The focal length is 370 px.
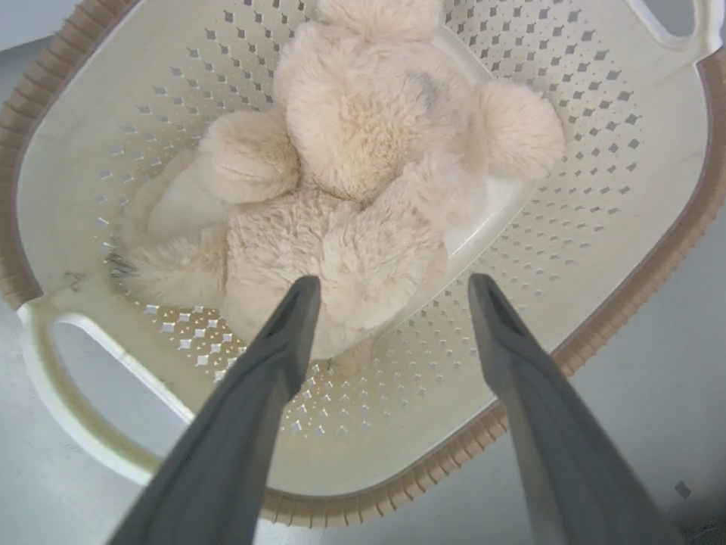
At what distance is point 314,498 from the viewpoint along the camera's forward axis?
16.6 cm

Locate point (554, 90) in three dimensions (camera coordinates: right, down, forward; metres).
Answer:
(0.129, -0.124, 0.234)

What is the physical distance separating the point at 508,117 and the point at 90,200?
23.8 centimetres

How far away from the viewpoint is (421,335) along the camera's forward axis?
26.4 cm

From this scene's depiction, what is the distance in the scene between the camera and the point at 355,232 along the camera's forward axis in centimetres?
17.7

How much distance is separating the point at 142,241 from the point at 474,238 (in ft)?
0.746

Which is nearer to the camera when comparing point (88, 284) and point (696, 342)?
point (88, 284)

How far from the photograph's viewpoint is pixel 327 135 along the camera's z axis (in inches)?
7.47

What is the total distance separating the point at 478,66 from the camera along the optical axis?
0.275 meters

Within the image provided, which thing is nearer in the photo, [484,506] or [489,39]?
[489,39]

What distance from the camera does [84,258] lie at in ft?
0.600

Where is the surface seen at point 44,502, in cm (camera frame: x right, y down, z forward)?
(-29.8, 21.5, 36.6)

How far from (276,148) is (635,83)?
7.74 inches

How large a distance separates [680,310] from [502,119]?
0.853ft

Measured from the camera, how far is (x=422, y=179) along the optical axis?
16.6cm

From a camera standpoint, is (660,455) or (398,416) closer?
(398,416)

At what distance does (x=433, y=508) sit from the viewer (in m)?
0.346

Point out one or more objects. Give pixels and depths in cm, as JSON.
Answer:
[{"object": "perforated basket", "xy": [719, 151], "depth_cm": 14.7}, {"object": "cream plush laundry", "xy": [357, 143], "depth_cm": 18.7}]
